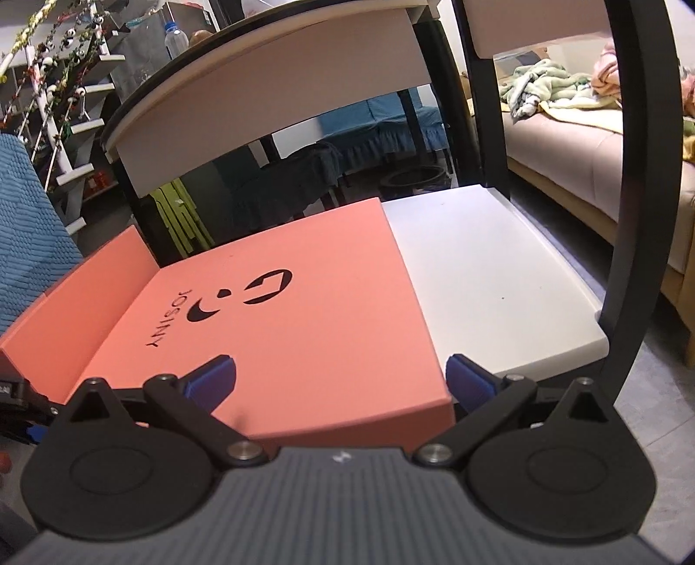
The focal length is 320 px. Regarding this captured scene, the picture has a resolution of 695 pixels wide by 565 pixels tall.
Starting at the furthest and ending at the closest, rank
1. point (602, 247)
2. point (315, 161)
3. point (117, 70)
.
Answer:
point (117, 70), point (315, 161), point (602, 247)

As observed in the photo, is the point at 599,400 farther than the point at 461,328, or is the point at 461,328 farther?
the point at 461,328

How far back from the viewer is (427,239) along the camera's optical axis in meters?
0.339

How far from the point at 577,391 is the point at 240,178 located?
1.428 metres

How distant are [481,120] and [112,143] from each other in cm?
75.2

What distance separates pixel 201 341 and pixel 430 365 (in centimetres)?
16.5

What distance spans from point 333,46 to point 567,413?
59.4 cm

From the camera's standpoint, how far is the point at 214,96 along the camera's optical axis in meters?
0.508

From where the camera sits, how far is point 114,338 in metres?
0.297

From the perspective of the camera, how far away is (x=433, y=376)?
133 millimetres

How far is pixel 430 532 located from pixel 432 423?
9.5 centimetres

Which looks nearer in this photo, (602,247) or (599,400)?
(599,400)

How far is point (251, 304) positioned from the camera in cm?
24.4

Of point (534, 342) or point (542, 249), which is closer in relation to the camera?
point (534, 342)

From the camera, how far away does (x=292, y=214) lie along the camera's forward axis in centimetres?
127.5

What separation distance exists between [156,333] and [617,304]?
360mm

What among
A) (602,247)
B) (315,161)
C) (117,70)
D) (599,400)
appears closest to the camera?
(599,400)

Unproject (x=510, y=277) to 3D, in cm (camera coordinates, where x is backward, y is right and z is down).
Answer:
(-24.1, 14.0, -0.3)

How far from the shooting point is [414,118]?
4.738ft

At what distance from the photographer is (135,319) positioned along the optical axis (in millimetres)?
319

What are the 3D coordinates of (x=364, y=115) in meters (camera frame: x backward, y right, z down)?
(-1.840, 0.148, -1.043)

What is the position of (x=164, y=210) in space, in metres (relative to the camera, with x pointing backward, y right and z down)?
(-1.699, -1.050, -0.426)

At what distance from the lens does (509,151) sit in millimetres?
1125
